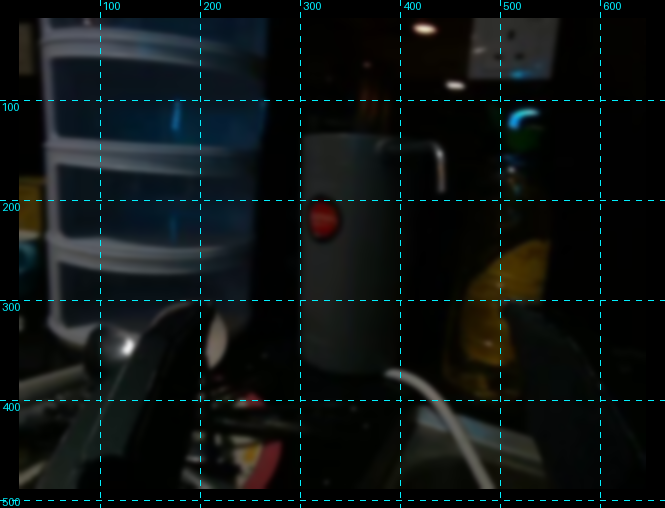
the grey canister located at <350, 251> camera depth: 46.9 cm.
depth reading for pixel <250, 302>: 60.3 cm.
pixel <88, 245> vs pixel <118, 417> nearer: Pixel <118, 417>.
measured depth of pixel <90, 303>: 51.9 cm.
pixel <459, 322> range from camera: 51.3 cm.
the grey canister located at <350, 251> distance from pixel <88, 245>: 26.2 cm.
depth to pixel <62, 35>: 43.2 cm.
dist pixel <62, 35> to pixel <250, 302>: 34.4 cm.
